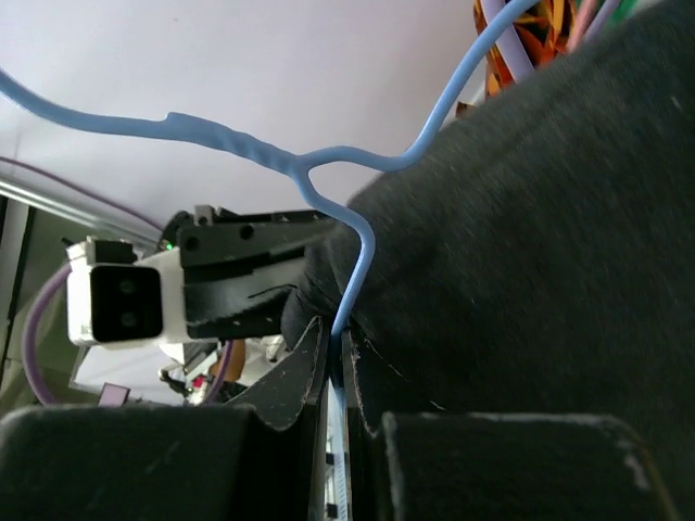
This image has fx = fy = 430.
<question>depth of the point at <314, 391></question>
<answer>Somewhere near 8 centimetres.</answer>
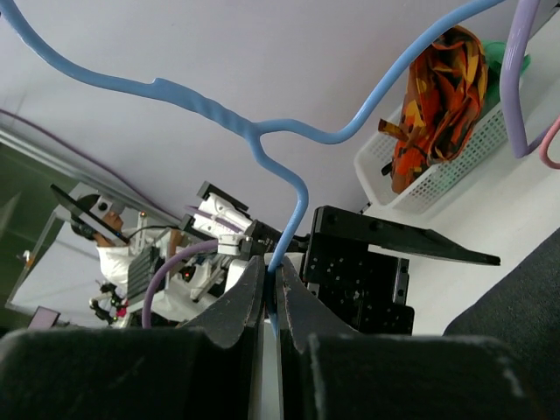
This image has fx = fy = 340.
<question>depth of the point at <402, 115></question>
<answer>Somewhere near 78 centimetres.</answer>
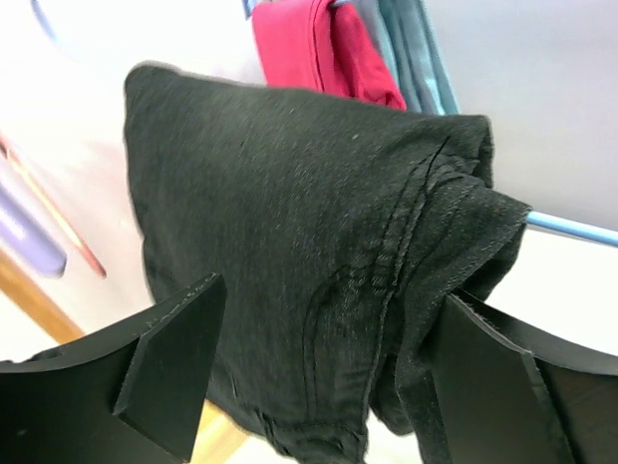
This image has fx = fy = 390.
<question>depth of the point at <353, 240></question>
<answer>Somewhere near 12 centimetres.</answer>
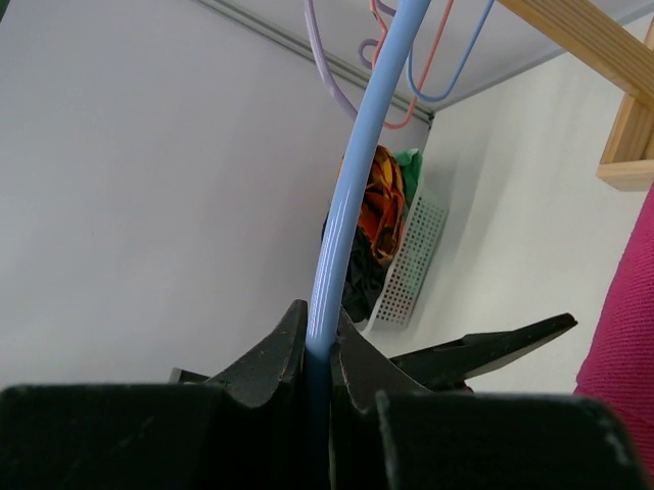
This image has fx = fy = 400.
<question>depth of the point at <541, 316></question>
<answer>Somewhere near 55 centimetres.</answer>
